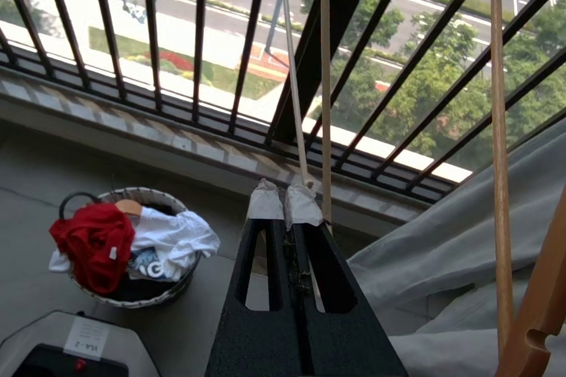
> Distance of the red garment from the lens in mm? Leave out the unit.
999
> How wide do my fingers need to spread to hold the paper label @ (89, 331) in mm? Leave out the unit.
103
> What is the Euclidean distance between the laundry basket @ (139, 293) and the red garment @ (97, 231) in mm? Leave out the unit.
205
